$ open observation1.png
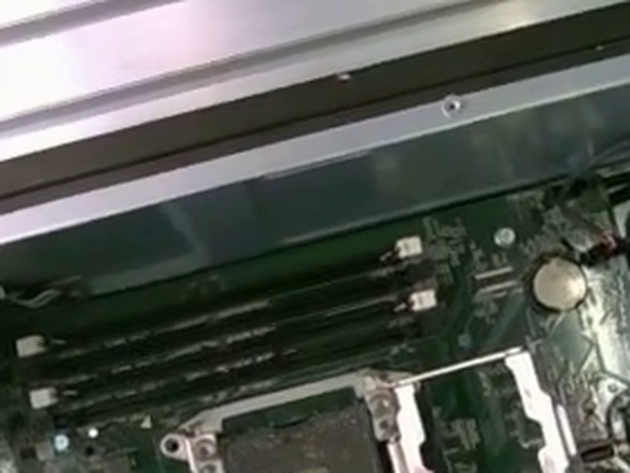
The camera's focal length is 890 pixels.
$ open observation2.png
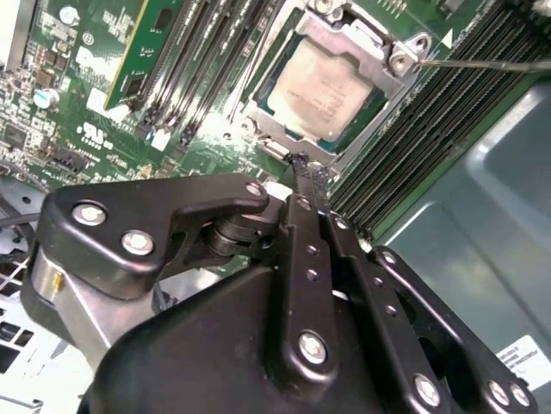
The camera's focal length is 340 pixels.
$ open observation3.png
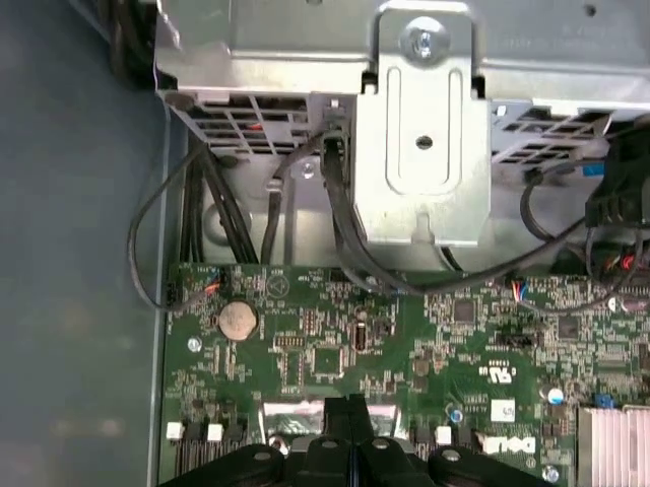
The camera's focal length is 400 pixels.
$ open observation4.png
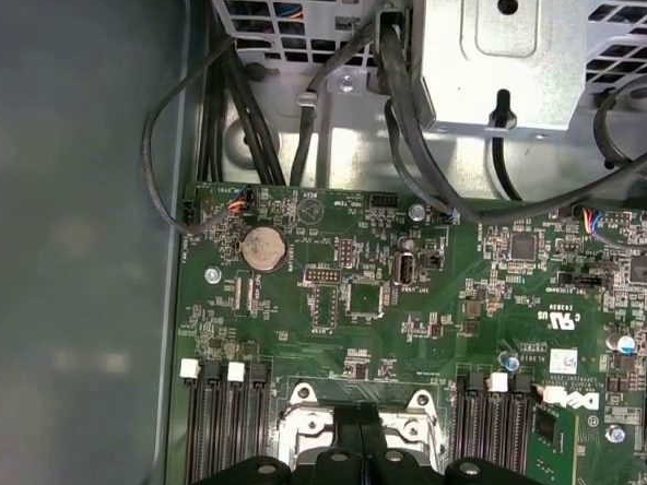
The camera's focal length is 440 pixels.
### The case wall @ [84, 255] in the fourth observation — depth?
around 13.0 centimeters

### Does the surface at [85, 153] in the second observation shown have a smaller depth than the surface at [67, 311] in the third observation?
no

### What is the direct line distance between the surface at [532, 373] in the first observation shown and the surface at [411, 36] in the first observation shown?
around 16.1 centimeters

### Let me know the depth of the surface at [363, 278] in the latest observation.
around 20.5 centimeters

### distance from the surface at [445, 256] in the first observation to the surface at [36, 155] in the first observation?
around 18.9 centimeters

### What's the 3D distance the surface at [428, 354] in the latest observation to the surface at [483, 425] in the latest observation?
around 4.1 centimeters

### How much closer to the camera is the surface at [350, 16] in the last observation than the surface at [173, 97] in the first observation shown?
21.3 centimeters

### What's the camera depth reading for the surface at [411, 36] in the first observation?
around 38.8 centimeters

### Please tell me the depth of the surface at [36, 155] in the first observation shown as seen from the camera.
around 20.4 centimeters

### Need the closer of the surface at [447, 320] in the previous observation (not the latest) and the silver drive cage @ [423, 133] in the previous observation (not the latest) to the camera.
the silver drive cage @ [423, 133] in the previous observation (not the latest)

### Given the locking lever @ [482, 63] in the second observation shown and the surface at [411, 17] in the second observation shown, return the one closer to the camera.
the locking lever @ [482, 63] in the second observation shown

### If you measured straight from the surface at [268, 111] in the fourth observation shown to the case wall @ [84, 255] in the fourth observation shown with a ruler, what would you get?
around 12.7 centimeters

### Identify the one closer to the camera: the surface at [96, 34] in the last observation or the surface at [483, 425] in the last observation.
the surface at [96, 34] in the last observation

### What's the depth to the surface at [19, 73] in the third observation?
around 11.0 centimeters

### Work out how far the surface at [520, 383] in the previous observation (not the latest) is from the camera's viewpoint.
around 21.8 centimeters

